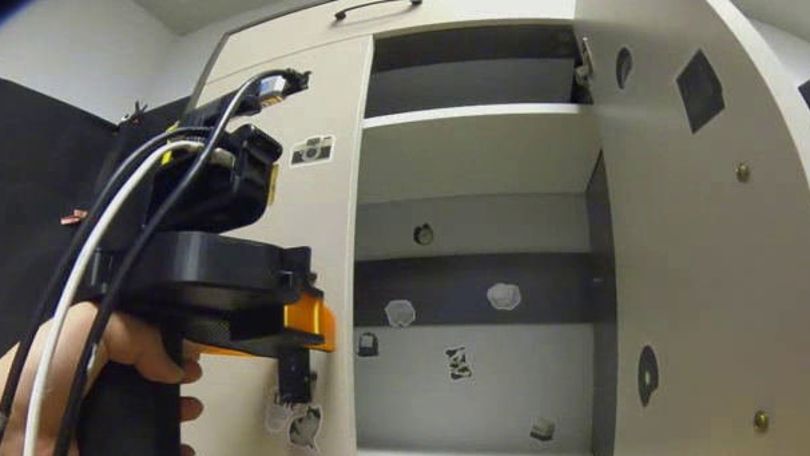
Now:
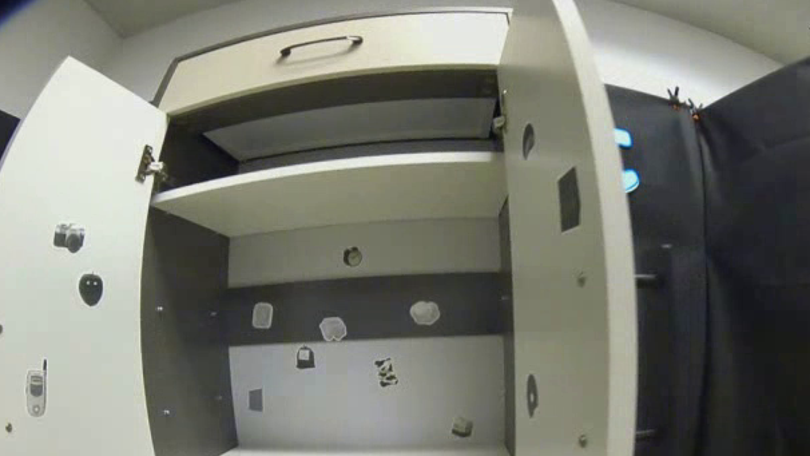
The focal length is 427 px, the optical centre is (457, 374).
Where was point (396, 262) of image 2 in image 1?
[471, 241]
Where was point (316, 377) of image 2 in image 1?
[379, 367]
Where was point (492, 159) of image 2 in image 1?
[579, 110]
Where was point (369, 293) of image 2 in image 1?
[442, 274]
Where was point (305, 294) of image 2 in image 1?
[370, 275]
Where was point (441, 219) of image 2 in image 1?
[523, 194]
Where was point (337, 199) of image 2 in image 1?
[405, 165]
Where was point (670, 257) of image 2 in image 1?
hidden
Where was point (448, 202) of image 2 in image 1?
[530, 170]
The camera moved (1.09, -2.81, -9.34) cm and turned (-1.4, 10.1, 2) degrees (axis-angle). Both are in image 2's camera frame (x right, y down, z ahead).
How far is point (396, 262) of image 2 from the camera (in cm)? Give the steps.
Match in image 1: (471, 241)
Lens distortion: too large to triangulate
Depth by eye ≈ 69.3 cm
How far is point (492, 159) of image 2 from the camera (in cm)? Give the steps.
Match in image 1: (579, 110)
Lens distortion: too large to triangulate
Depth by eye ≈ 45.4 cm
